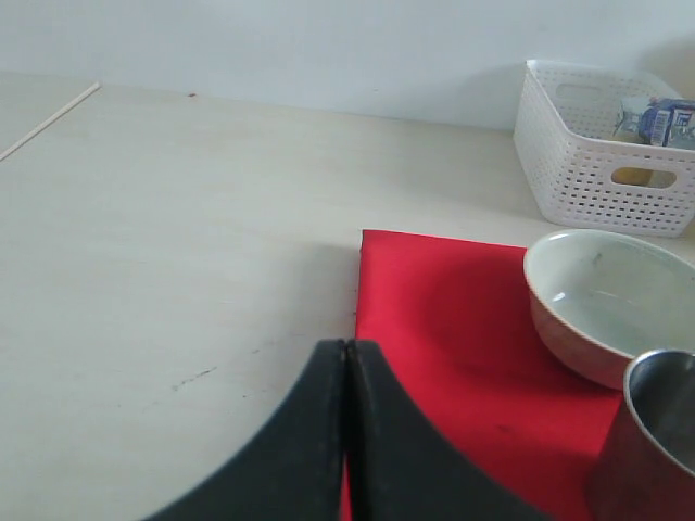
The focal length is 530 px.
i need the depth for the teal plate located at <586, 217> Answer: I can't answer that: there isn't a teal plate in the photo.
Point to a pale table. Answer: <163, 271>
How much is the distance from the point at <517, 35> to the point at <419, 152>? Answer: Roughly 6.5 inches.
